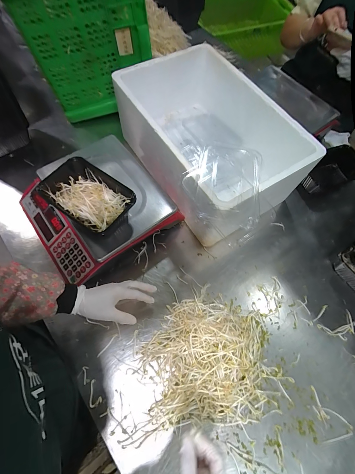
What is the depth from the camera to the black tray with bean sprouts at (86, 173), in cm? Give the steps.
Opposite edges: (52, 172), (124, 219)
Physical size across the line of sight ≈ 18.5 cm
Size in pixels = √((124 − 52)² + (219 − 172)²) = 86 px
Focal length ≈ 230 px
Distance = focal length × physical size / size in pixels = 230 × 18.5 / 86 = 49.5 cm
